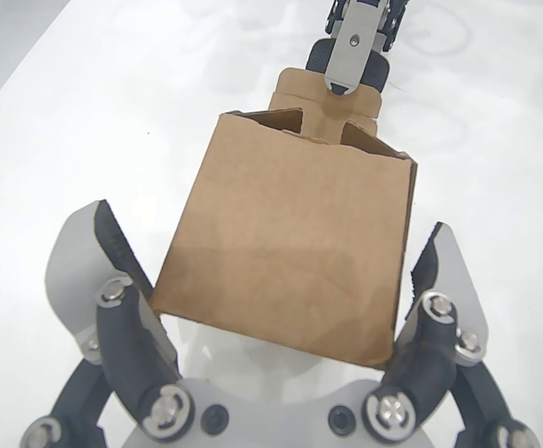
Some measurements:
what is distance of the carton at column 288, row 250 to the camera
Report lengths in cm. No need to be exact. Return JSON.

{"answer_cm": 10}

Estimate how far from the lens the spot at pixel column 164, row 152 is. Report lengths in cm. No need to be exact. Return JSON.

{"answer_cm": 20}

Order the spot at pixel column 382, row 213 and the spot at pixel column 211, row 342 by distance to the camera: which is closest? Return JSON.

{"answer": "spot at pixel column 382, row 213"}

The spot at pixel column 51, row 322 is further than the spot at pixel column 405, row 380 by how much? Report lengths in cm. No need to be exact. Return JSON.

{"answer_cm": 10}

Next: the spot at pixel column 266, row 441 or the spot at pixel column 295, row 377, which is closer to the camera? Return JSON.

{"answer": "spot at pixel column 266, row 441"}

